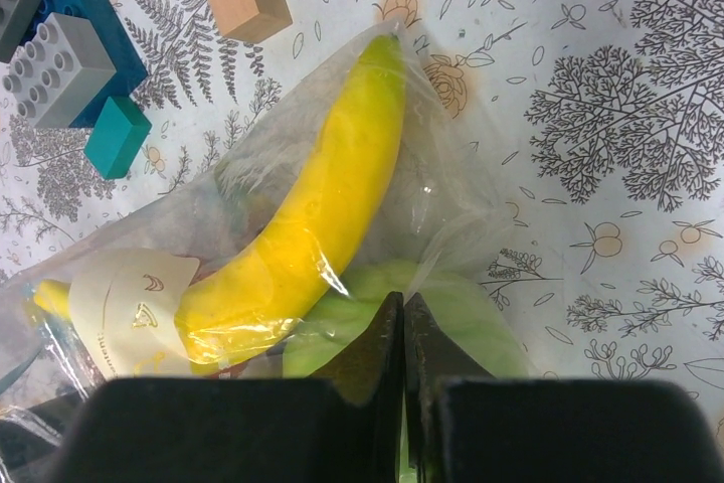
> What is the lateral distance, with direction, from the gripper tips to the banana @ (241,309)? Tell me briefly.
The off-center distance of the banana @ (241,309) from the gripper centerline is 2.1 inches left.
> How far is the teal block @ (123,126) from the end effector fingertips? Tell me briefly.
The straight-line distance between the gripper tips and the teal block @ (123,126) is 8.8 inches.
